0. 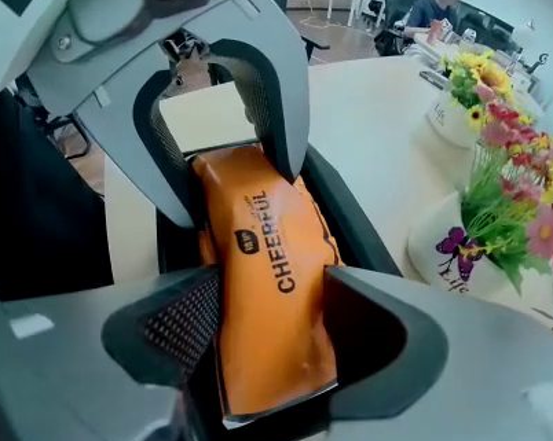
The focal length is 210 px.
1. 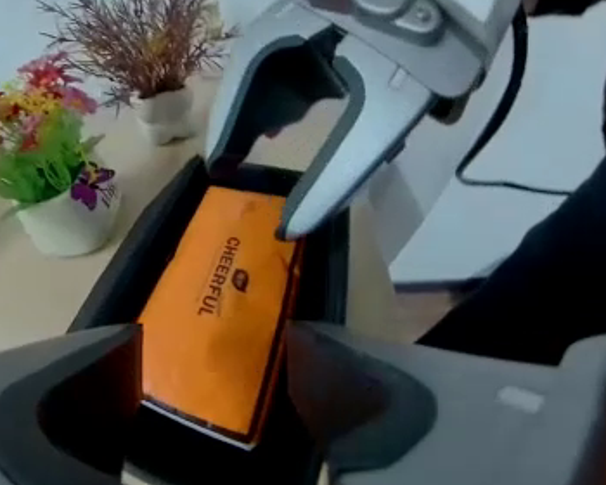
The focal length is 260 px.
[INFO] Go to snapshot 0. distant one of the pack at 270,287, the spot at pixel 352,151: The spot at pixel 352,151.
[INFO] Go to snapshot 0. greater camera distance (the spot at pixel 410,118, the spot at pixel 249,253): The spot at pixel 410,118.
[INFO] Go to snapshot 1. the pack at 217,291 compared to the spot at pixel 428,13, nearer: The spot at pixel 428,13.
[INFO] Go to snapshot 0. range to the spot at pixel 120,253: 20.9 cm.
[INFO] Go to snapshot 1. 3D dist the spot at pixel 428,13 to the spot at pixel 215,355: 18.3 cm.
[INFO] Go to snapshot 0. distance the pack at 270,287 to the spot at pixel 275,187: 5.5 cm.
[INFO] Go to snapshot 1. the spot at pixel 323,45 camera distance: 11.7 cm.
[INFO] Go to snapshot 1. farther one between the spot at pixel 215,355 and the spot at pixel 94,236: The spot at pixel 94,236.
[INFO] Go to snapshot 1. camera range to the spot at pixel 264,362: 13.3 cm.
